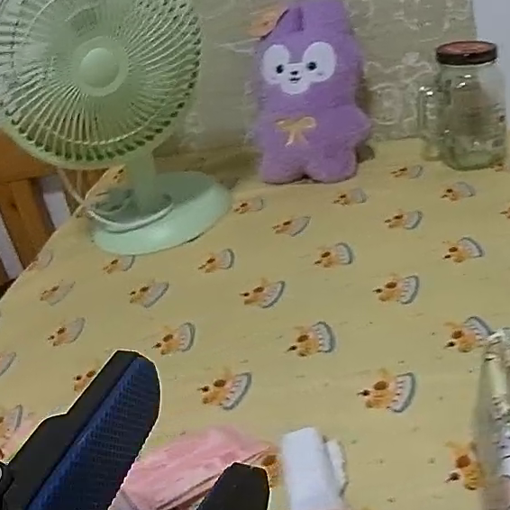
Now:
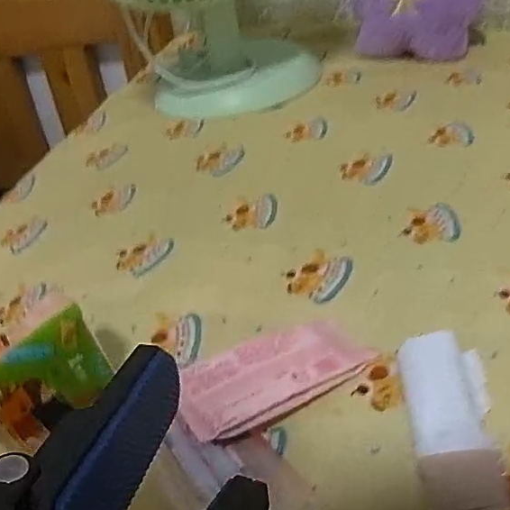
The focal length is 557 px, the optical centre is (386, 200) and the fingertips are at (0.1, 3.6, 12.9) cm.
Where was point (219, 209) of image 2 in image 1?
[150, 337]
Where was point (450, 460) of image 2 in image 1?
out of view
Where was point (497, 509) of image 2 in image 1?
out of view
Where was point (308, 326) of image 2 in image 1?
[217, 428]
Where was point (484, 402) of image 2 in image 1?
[342, 476]
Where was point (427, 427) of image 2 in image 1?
[297, 496]
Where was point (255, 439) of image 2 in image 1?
out of view
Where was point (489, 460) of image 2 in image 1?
out of view
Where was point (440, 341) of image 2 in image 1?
[308, 434]
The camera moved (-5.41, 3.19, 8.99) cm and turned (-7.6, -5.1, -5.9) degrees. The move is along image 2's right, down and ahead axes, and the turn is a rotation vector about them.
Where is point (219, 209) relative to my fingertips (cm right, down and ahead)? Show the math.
Same point in image 1: (150, 337)
Lens distortion: too large to triangulate
Depth by eye ≈ 36.6 cm
Right of the camera ≈ -11.3 cm
Down from the camera ≈ 0.6 cm
From the fingertips = (right, down, depth) − fingertips = (-11.3, 0.6, 36.6) − (0.1, 3.6, 12.9) = (-11.4, -3.0, 23.7) cm
If I closed now, would that point be between the fingertips? no
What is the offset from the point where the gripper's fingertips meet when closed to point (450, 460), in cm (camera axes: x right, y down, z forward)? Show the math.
Same point in image 1: out of view, so can't triangulate
Depth by eye ≈ 19.0 cm
Right of the camera ≈ 2.4 cm
Down from the camera ≈ 9.7 cm
From the fingertips = (right, down, depth) − fingertips = (2.4, 9.7, 19.0) − (0.1, 3.6, 12.9) = (2.3, 6.1, 6.1) cm
If I closed now, would that point be between the fingertips? no
